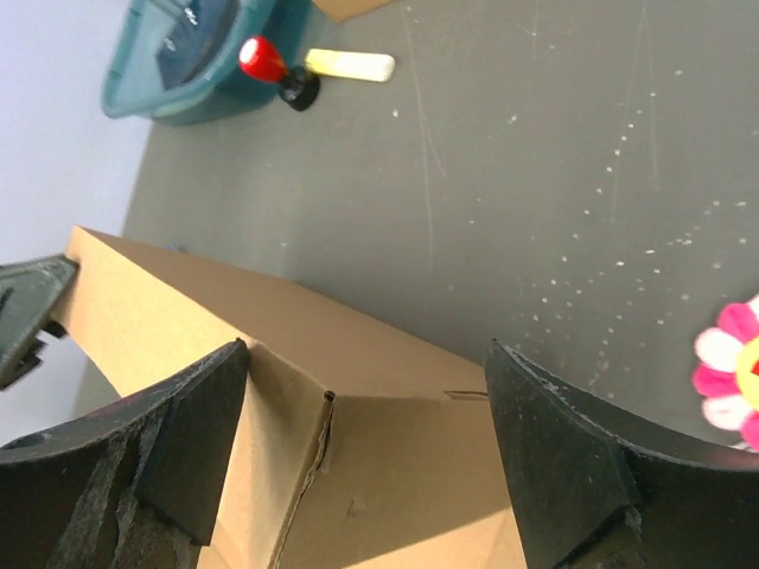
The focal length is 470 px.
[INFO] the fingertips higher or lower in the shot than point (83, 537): higher
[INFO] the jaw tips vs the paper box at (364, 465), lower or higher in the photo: higher
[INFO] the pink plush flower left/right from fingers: 6.3 inches right
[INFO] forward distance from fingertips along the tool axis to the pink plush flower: 0.8 inches
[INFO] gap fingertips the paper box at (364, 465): 1.4 inches
